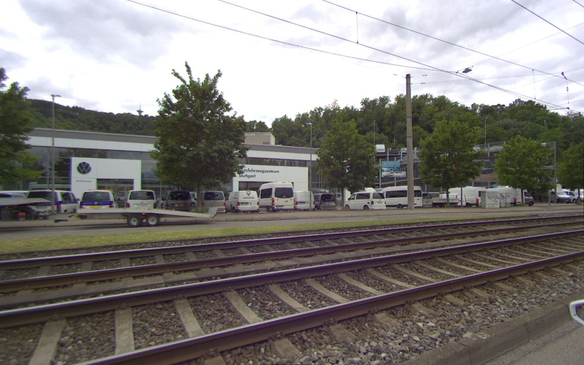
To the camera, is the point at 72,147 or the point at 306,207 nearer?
the point at 306,207

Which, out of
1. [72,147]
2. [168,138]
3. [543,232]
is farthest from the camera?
[72,147]

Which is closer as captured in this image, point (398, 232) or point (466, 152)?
point (398, 232)

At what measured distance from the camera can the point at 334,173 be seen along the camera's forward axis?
81.5 feet

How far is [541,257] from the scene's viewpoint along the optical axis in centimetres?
593

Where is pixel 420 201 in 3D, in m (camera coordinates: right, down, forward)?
(12.70, 1.62, 30.08)

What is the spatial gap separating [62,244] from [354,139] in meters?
19.9

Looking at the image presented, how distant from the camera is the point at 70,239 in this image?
25.5 ft

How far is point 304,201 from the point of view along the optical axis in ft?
83.6

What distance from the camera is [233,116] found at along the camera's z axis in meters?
19.2

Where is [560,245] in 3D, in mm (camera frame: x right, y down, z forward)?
(7230, 1592, 8139)

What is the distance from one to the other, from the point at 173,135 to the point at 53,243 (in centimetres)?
1240

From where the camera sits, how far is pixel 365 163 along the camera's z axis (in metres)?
24.4

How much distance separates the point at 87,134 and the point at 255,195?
17.6m

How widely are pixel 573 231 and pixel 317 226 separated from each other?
851cm

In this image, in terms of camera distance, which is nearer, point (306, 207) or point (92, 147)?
point (306, 207)

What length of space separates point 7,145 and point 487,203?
122 feet

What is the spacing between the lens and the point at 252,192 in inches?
933

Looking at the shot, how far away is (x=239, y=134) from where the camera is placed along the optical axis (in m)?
20.3

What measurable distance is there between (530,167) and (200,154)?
34839 mm

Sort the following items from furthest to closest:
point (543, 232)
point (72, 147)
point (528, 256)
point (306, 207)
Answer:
point (72, 147), point (306, 207), point (543, 232), point (528, 256)

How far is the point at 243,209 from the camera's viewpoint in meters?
23.2

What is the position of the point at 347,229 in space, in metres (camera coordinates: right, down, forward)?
(1.81, 1.48, 10.24)
